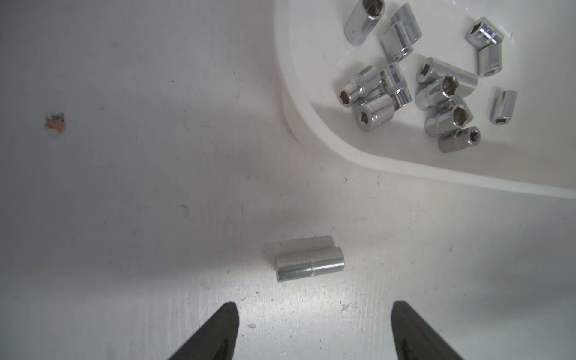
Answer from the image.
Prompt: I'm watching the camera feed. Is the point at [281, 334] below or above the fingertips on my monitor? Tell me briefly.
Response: In the image, the point at [281, 334] is below the fingertips.

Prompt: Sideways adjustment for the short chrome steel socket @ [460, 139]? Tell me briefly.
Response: 130 millimeters to the right, more or less.

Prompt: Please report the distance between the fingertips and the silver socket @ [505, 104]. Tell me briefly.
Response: 249 millimeters, roughly.

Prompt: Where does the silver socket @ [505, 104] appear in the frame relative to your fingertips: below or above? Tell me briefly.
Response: In the frame, the silver socket @ [505, 104] is above the fingertips.

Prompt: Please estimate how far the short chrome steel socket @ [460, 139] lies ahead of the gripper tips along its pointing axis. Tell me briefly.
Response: 103 millimeters more.

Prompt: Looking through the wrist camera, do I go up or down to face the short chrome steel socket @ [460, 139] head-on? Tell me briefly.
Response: Up.

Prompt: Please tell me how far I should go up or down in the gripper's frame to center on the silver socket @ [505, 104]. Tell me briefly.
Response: You'd move 70 millimeters up.

